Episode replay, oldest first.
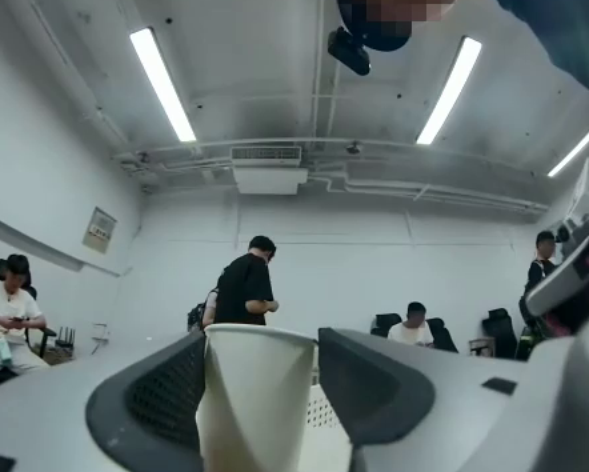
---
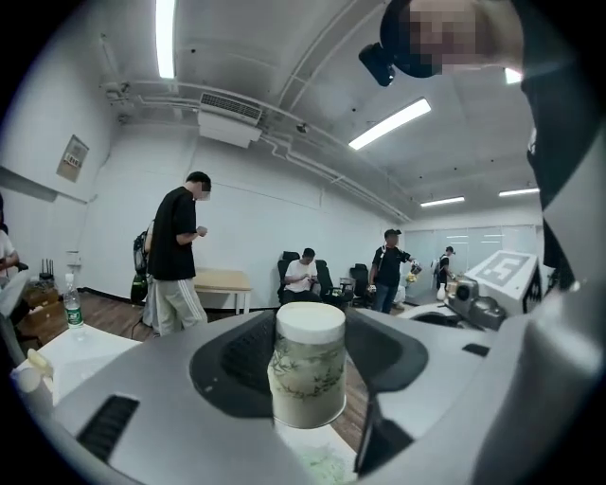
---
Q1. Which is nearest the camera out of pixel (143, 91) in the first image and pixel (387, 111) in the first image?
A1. Pixel (143, 91) in the first image.

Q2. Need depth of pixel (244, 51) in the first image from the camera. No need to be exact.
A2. 5 ft from the camera.

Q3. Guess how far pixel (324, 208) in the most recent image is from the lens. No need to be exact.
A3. 11 ft from the camera.

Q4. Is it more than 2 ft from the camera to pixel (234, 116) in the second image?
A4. yes

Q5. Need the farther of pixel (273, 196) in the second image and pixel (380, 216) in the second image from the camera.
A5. Probably pixel (380, 216) in the second image.

